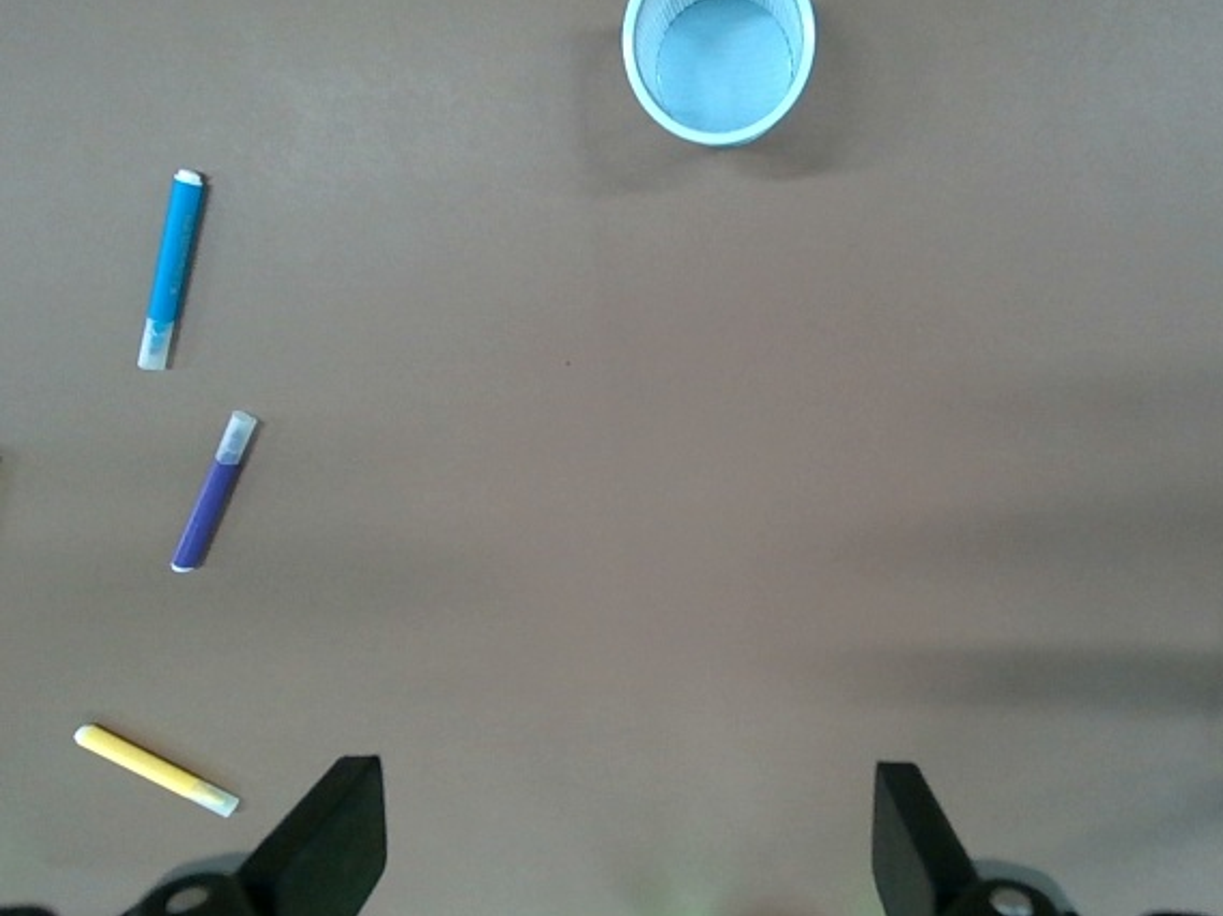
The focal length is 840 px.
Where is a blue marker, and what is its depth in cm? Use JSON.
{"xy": [188, 188], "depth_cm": 51.4}
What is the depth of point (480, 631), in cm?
60.3
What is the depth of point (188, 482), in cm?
58.4
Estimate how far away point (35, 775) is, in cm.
67.1
